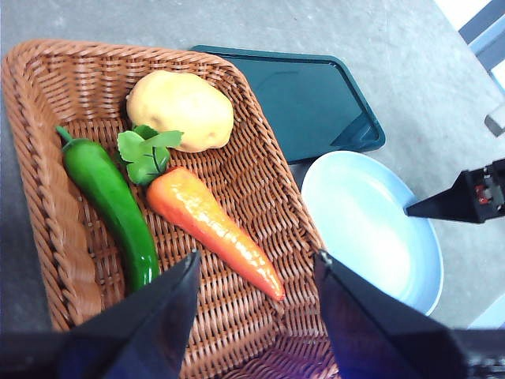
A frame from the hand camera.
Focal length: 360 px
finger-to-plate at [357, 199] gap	32.8 cm
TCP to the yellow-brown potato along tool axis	17.1 cm
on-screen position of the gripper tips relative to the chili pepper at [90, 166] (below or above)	below
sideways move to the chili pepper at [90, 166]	left: 11.8 cm
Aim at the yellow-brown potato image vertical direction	up
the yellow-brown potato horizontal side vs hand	left
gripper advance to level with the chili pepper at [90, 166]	12.9 cm
